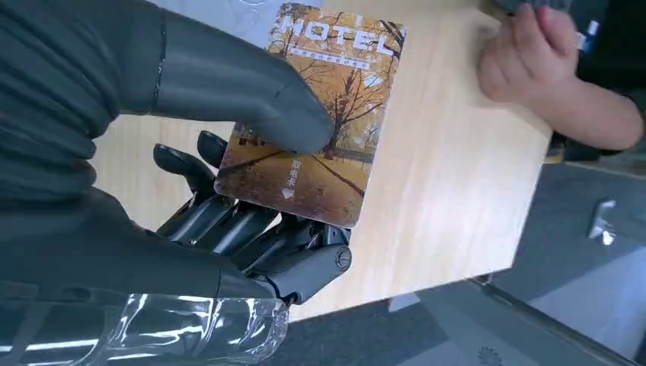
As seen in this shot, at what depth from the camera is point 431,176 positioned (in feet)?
1.212

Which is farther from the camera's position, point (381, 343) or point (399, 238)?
point (381, 343)

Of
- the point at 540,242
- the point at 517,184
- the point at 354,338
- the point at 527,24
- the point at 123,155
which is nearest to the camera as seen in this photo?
the point at 123,155

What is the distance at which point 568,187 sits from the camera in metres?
2.359

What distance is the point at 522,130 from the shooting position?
1.476ft

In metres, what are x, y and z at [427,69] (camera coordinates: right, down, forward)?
(0.102, -0.114, 0.322)

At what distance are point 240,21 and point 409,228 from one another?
10.73 inches

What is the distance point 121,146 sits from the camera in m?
0.206

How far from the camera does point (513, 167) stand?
46.2 cm

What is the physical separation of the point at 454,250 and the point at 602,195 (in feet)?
10.361

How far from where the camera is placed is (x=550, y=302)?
2.734m

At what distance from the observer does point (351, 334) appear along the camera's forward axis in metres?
1.488

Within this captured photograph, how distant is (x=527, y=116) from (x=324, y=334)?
1221 millimetres

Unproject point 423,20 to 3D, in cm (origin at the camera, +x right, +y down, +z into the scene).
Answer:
(9.1, -15.2, 30.0)

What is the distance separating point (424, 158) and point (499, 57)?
12.4 centimetres

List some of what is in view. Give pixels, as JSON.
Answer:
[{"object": "card", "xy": [352, 137]}]

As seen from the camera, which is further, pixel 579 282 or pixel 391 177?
pixel 579 282

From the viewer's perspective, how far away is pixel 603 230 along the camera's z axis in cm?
283.3
